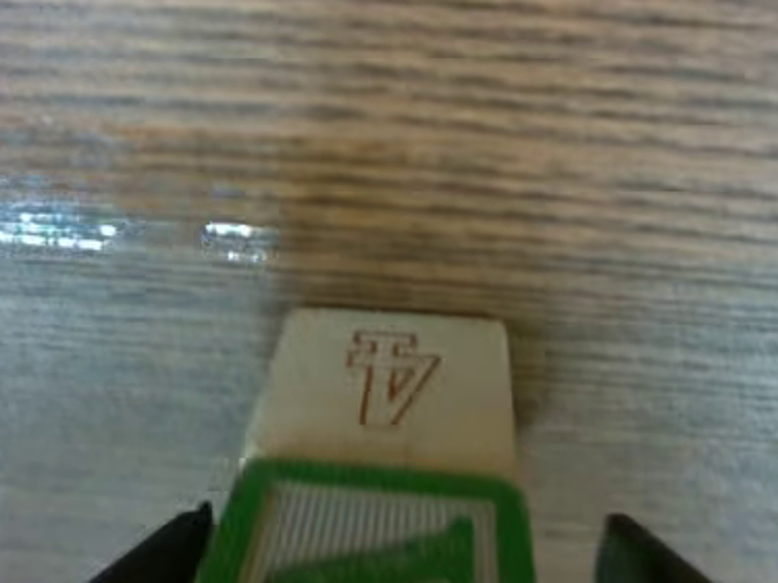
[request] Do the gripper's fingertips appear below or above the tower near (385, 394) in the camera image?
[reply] Below.
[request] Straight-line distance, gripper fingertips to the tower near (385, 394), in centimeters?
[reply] About 2.6 centimeters.
